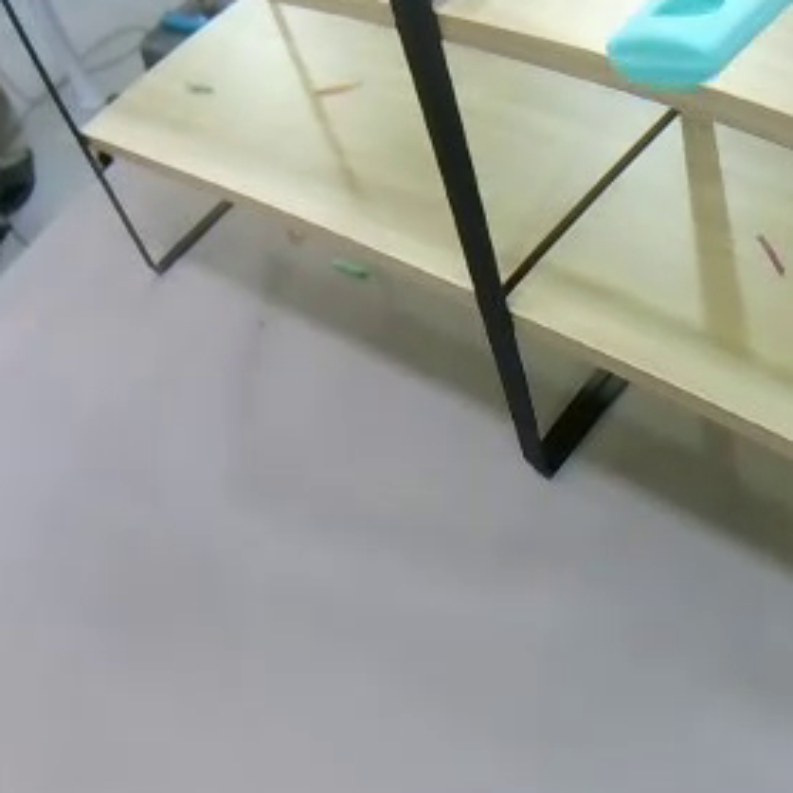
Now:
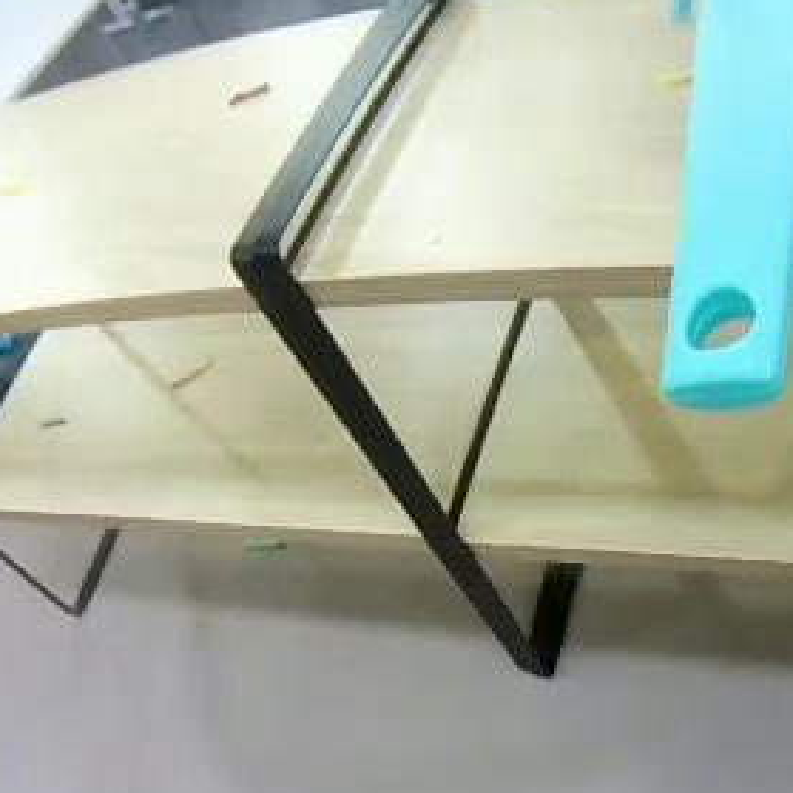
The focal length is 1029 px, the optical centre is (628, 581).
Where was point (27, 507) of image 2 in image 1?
[147, 152]
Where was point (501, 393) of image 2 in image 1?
[599, 198]
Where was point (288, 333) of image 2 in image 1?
[413, 59]
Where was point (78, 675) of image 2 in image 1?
[136, 325]
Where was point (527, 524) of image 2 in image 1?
[570, 316]
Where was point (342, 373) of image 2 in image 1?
[448, 110]
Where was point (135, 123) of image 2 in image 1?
out of view
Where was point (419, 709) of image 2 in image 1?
[421, 460]
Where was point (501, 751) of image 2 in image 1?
[476, 524]
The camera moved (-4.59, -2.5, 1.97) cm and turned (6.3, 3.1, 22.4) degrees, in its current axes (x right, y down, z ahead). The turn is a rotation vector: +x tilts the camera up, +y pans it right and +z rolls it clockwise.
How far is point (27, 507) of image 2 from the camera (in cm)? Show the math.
In image 1: (147, 152)
Lens distortion: too large to triangulate
Depth: about 59.9 cm
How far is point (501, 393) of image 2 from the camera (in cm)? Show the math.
In image 1: (599, 198)
Lens distortion: too large to triangulate
Depth: about 54.4 cm
